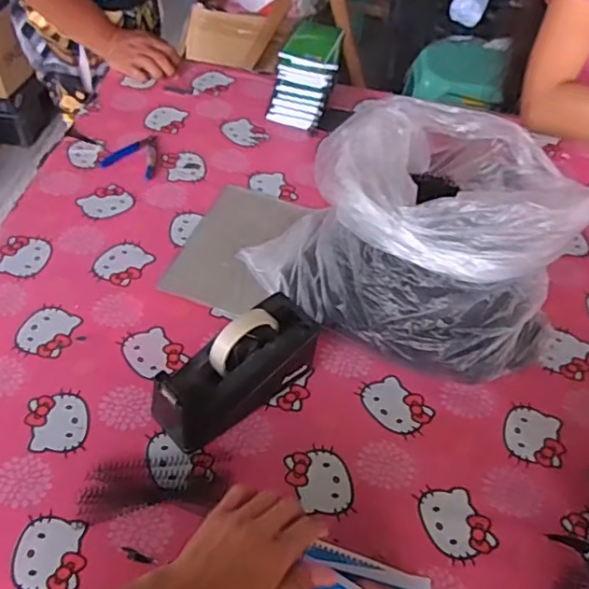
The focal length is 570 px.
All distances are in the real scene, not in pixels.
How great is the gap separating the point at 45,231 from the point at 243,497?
603 millimetres

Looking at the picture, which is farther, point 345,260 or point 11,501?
point 345,260

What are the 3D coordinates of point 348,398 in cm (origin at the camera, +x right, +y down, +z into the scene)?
(6.9, 13.8, 73.3)

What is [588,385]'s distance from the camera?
79.4 centimetres

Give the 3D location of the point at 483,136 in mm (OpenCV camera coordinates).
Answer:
(264, -214, 868)

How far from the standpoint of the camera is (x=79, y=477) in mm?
613

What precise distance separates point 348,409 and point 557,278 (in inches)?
17.20

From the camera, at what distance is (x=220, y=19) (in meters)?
2.340

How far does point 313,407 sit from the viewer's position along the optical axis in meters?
0.720

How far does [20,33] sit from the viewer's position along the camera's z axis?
4.184 ft

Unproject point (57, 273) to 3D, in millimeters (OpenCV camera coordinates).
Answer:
(-350, -26, 832)

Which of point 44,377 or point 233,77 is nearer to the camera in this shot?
point 44,377

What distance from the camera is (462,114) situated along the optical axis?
0.866 metres

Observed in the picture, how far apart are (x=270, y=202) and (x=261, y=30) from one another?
1605 mm

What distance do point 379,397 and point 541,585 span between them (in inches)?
10.95

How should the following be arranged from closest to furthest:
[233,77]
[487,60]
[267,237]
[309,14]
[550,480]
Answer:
[550,480] → [267,237] → [233,77] → [487,60] → [309,14]

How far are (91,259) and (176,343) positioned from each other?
0.210 meters

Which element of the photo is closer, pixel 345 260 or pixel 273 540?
pixel 273 540

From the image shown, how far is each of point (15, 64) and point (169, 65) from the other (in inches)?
61.22

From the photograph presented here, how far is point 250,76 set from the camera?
4.156ft

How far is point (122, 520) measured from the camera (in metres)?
0.585

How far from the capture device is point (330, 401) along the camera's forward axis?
0.727 meters

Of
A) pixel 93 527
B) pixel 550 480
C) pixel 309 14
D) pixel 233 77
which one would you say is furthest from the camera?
pixel 309 14
